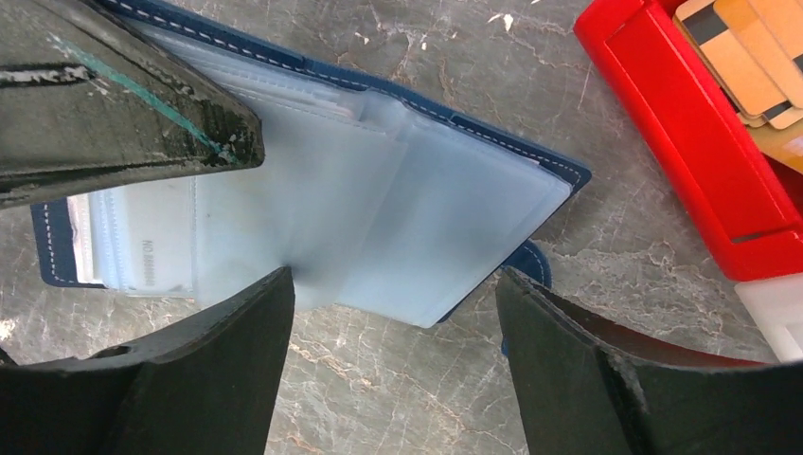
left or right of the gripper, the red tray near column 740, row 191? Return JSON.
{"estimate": "right"}
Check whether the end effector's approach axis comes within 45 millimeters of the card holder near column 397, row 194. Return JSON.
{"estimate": true}
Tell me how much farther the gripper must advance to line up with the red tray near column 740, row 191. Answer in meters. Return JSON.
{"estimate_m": 0.018}
